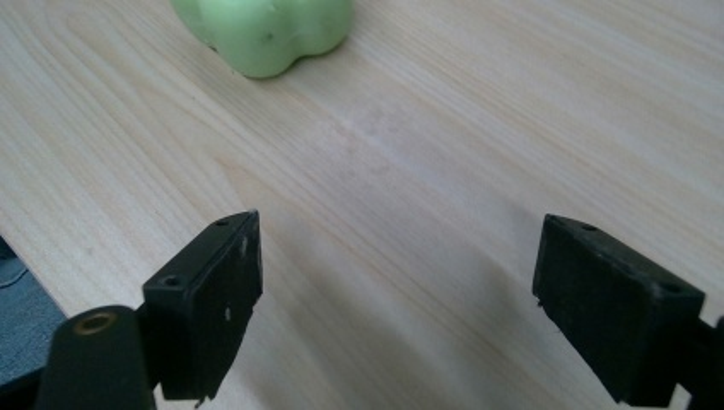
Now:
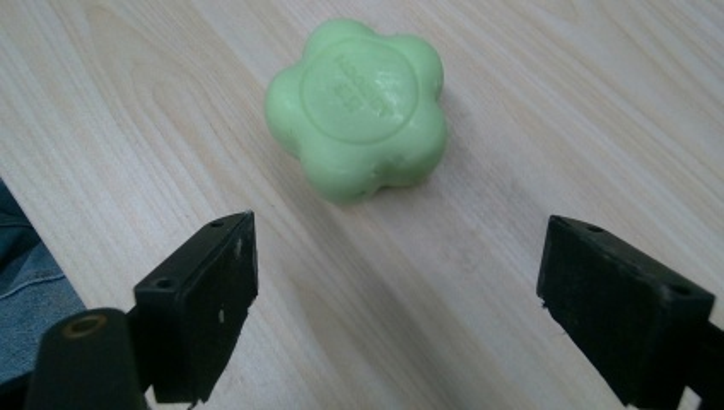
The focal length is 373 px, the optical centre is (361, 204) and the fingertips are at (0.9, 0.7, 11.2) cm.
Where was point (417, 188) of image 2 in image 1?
[337, 56]
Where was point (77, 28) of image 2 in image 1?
out of view
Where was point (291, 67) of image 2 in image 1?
out of view
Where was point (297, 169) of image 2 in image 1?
[219, 63]
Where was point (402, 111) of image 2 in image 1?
out of view
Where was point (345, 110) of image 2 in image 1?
out of view
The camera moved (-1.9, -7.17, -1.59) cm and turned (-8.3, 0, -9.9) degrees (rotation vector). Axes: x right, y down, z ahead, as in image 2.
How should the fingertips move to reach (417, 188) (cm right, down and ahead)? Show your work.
In image 1: (337, 56)
Lens distortion: small
Without the rotation = (337, 56) rotated by (8.3, 0, 9.9) degrees = (368, -13)
Disparity in y = -13 - 188 = -201 px
Pixels from centre = -13 - 204 = -217 px
Depth = (focal length × move down - pixels from centre × move ahead) / disparity = (373 × (-7.17) - (-217) × (-1.59)) / (-201) = (-2674.41 - 345.03) / (-201) = -3019.44 / (-201) = 15.0 cm
Right of the camera = (x - centre x) × depth / focal length = (417 - 361) × 15.0 / 373 = 2.3 cm
Down from the camera = (y - centre y) × depth / focal length = (188 - 204) × 15.0 / 373 = -0.6 cm
Offset = (right, down, depth) - fingertips = (2.3, -0.6, 15.0) - (0.9, 0.7, 11.2) = (1.4, -1.3, 3.8) cm
Between the fingers? no
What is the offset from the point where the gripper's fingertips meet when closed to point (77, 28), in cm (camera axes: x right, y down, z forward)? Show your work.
In image 1: out of view, so can't triangulate
Depth ≈ 16.5 cm
Right of the camera ≈ -12.7 cm
Down from the camera ≈ -7.9 cm
Offset = (right, down, depth) - fingertips = (-12.7, -7.9, 16.5) - (0.9, 0.7, 11.2) = (-13.6, -8.6, 5.3) cm
Between the fingers? no
